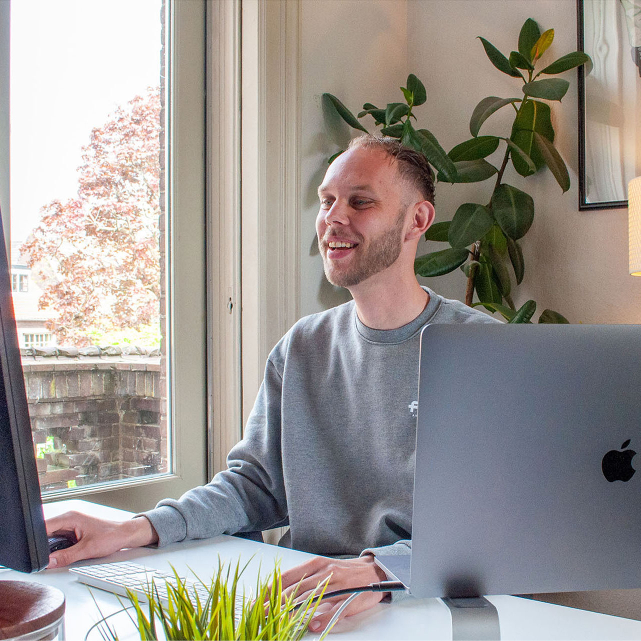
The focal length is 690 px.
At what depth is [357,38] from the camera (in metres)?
2.46

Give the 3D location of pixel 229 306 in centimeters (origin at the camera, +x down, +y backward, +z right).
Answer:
(-4, -206, -27)

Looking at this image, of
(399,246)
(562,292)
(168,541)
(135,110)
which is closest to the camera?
(168,541)

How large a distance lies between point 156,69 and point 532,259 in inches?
53.9

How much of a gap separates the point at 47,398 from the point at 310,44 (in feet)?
4.49

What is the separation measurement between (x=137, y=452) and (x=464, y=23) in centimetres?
192

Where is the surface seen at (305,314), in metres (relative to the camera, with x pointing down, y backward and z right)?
(-0.02, -2.21, -0.05)

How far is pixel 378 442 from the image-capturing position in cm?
133

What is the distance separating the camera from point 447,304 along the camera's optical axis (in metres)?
1.50

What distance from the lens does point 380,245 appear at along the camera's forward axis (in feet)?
5.02

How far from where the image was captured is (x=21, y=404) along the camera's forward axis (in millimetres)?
607

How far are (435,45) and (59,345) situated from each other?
1.82m

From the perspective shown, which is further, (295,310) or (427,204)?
(295,310)

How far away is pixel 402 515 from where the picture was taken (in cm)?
126

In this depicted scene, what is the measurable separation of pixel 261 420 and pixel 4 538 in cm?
86

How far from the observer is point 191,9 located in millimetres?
2061

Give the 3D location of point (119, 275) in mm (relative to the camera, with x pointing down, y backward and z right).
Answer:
(-122, -1871, -544)

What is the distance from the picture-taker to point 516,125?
228 cm

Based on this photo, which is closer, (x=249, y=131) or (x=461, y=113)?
(x=249, y=131)

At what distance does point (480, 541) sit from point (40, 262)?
1.35 metres

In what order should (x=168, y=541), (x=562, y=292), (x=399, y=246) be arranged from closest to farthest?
1. (x=168, y=541)
2. (x=399, y=246)
3. (x=562, y=292)

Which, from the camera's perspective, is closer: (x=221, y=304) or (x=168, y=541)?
(x=168, y=541)

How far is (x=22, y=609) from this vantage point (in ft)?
2.06
